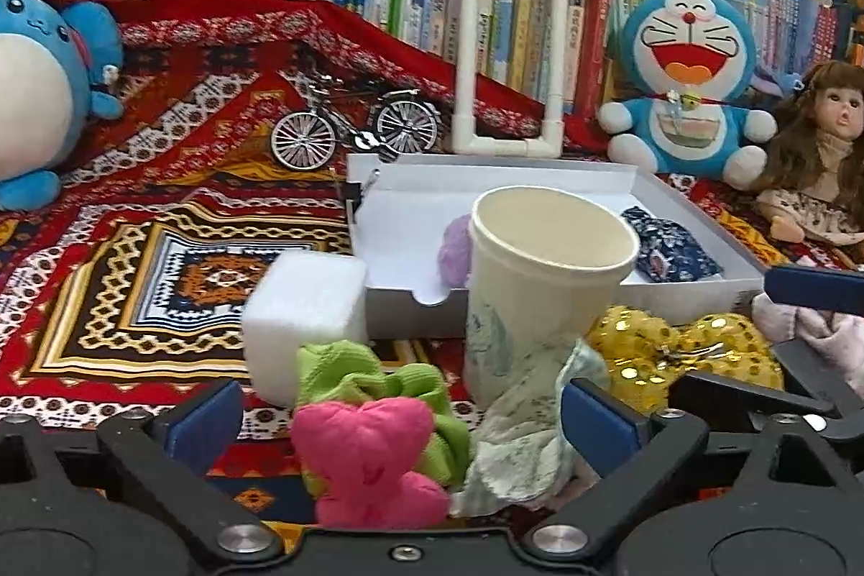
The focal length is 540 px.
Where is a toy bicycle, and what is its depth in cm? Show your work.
Position in the image: (355, 135)
Edge pixels: (274, 127), (435, 108)
Size in pixels = √((435 − 274)² + (127 − 108)²) = 162 px
Real size ≈ 17.4 cm
Distance = focal length × real size ÷ size in pixels = 540 × 17.4 ÷ 162 = 58.0 cm
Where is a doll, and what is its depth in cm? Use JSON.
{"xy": [833, 160], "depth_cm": 46.3}
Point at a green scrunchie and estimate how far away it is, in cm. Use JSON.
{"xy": [337, 369], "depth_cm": 17.7}
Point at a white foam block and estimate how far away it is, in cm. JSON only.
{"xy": [301, 318], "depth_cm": 22.1}
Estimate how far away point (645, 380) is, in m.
0.22
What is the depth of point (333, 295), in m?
0.24
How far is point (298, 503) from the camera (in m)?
0.20
